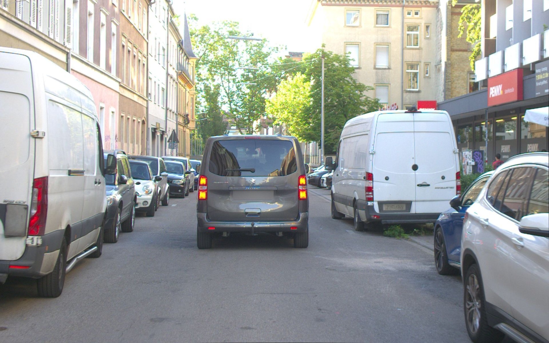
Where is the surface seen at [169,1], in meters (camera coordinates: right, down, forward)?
(-6.89, -11.09, 65.58)

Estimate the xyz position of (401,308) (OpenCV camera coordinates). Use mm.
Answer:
(1337, 1452, 10186)

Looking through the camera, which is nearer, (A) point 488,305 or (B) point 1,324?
(A) point 488,305

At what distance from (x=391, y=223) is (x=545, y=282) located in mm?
12945

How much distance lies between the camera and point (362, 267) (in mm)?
13634

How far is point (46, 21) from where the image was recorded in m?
28.3

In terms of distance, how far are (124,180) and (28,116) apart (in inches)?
347

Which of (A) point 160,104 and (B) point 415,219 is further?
(A) point 160,104

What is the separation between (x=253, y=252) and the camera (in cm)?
1547

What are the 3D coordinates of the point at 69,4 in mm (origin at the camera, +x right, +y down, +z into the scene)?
(-6706, -5356, 32303)

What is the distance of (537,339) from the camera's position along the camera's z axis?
6717mm

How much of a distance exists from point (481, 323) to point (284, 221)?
7302 millimetres

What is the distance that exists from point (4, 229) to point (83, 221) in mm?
2579

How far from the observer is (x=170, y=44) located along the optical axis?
2607 inches

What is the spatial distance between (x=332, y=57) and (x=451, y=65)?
33.6 feet

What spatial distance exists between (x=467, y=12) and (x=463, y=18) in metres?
0.60

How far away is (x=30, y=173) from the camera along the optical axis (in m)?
9.36

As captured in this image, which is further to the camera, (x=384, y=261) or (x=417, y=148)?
(x=417, y=148)

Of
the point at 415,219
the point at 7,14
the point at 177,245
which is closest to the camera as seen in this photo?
the point at 177,245

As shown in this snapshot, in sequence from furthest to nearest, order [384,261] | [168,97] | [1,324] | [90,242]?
[168,97], [384,261], [90,242], [1,324]

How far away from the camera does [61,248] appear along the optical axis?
10204 mm

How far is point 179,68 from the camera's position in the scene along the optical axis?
73558 mm

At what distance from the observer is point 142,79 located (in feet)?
169
